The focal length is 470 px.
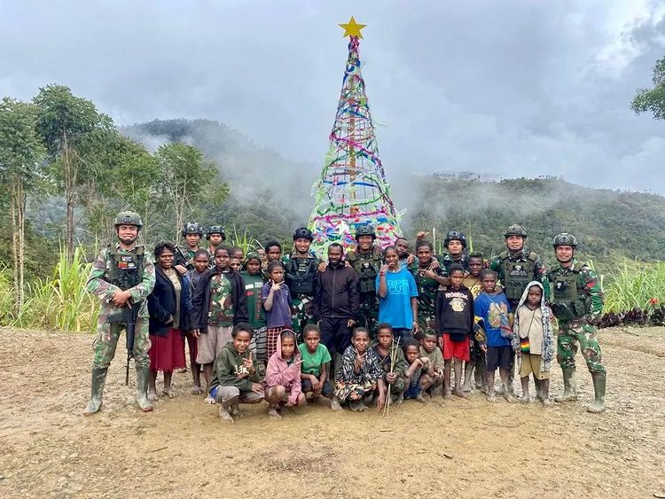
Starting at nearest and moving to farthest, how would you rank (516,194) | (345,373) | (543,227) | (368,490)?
1. (368,490)
2. (345,373)
3. (543,227)
4. (516,194)

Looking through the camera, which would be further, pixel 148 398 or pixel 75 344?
pixel 75 344

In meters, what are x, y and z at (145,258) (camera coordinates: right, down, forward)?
(-1.87, 0.09, 4.73)

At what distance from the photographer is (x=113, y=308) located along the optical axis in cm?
459

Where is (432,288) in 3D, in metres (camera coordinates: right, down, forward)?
(1.17, 0.46, 5.56)

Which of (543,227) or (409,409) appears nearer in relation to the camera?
(409,409)

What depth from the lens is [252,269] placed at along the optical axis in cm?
532

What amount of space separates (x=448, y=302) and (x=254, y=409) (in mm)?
2381

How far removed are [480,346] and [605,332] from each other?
686 cm

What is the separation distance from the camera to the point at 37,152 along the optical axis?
13203mm

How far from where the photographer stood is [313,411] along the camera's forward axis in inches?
187

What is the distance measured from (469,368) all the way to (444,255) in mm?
1366

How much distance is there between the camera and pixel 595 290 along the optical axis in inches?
196

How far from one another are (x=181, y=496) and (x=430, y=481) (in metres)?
1.70

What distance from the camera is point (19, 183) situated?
12.8m

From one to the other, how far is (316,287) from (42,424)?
2913 millimetres

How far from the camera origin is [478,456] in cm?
377

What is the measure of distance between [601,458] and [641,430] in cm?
103

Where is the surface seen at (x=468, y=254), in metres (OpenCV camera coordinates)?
(1.67, 0.07, 5.80)

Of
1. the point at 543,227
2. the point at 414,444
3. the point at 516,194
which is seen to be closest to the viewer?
the point at 414,444

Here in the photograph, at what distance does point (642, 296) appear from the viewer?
12.0 m

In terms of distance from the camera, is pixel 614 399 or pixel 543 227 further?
pixel 543 227

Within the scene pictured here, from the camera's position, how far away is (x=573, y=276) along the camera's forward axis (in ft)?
16.6
